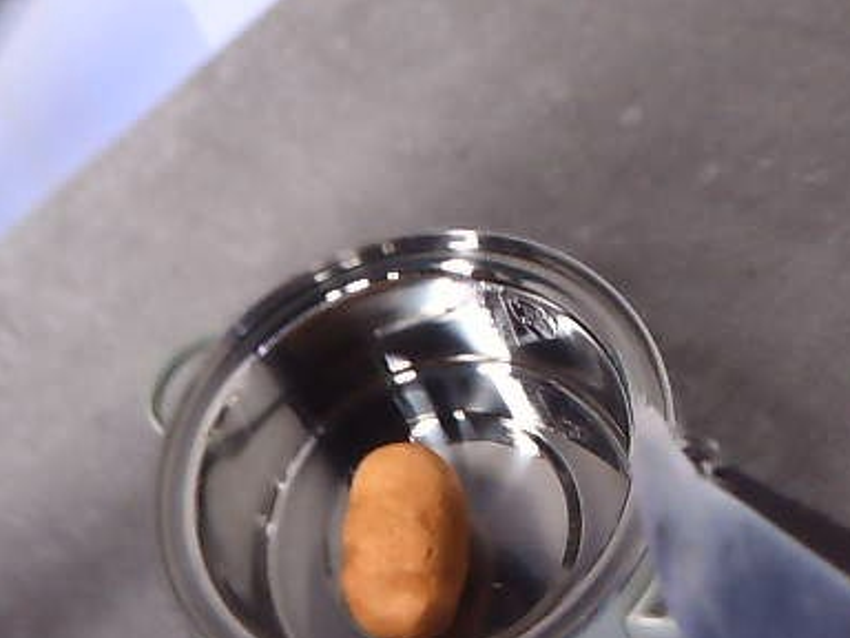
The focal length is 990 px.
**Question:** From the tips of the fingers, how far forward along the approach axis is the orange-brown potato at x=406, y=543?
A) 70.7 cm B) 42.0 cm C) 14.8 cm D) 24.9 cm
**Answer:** D) 24.9 cm

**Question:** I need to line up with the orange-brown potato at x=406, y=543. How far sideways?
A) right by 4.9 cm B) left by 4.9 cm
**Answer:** A) right by 4.9 cm

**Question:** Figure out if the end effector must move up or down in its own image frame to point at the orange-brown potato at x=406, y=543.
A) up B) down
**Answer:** B) down

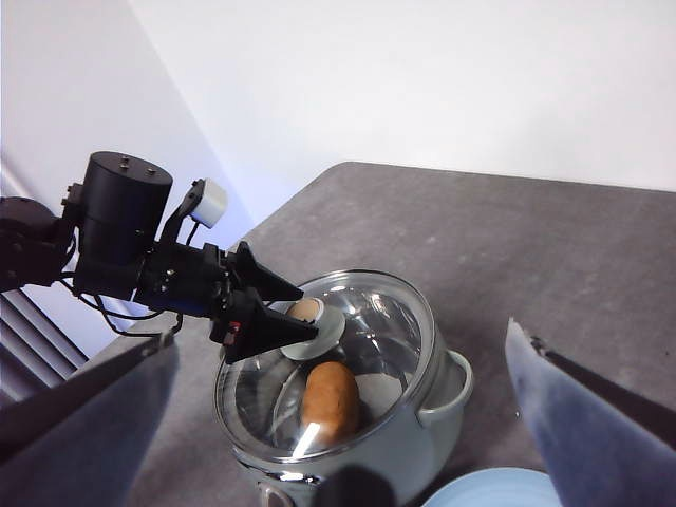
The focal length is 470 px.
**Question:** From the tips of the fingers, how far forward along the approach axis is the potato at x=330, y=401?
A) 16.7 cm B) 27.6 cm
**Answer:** B) 27.6 cm

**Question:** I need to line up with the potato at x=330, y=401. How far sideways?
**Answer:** Left by 1.6 cm

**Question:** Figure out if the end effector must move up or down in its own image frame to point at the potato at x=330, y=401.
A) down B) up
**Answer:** A) down

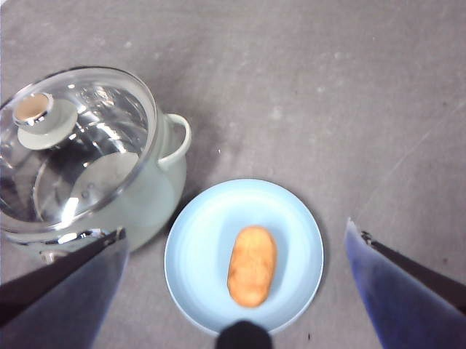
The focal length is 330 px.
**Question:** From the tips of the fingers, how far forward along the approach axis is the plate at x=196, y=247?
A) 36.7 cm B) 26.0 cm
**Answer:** B) 26.0 cm

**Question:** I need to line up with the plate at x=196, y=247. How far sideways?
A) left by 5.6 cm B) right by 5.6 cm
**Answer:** A) left by 5.6 cm

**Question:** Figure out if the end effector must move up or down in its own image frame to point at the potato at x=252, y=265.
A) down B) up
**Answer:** A) down

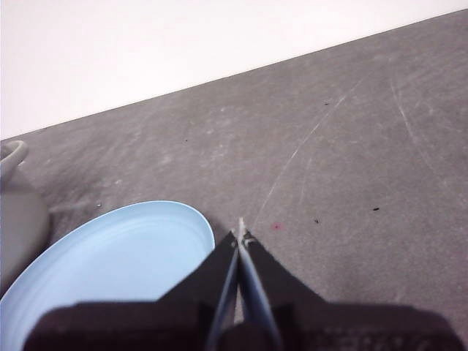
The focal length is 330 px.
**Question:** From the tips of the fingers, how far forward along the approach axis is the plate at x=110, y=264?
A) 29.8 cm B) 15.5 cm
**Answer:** B) 15.5 cm

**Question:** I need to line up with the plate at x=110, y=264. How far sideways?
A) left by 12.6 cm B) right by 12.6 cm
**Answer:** A) left by 12.6 cm

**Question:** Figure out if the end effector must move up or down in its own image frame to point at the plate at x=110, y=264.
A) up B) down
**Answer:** B) down

